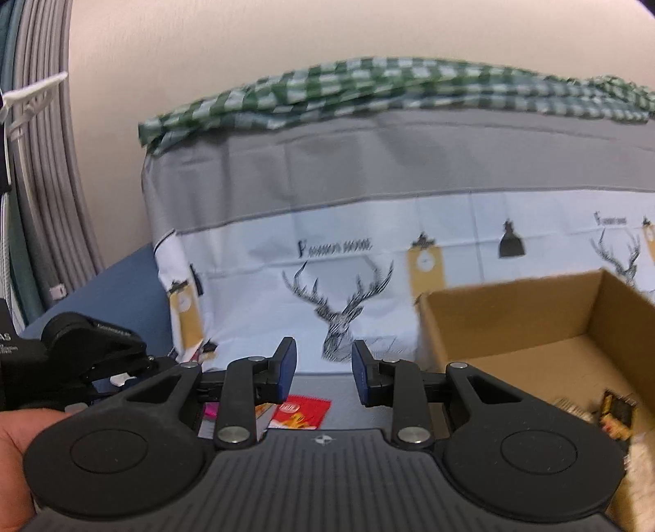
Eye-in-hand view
pixel (465,222) distance from lens	0.491 m
pixel (129,167) distance from lens	0.710 m
pixel (508,365) distance from lens	0.324 m
pixel (67,320) distance from lens	0.147 m
pixel (425,165) distance from lens	0.494 m
